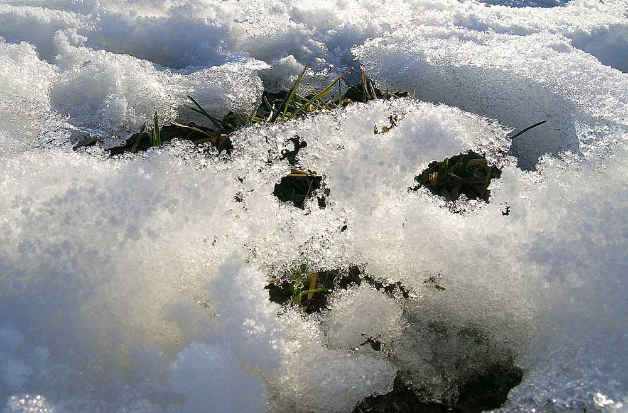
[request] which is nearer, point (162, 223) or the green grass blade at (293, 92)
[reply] point (162, 223)
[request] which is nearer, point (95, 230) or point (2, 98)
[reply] point (95, 230)
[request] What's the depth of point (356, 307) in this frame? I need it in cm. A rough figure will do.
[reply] 57 centimeters
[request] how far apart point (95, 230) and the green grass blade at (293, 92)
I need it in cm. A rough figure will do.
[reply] 27 centimeters
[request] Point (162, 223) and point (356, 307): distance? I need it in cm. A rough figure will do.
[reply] 15 centimeters
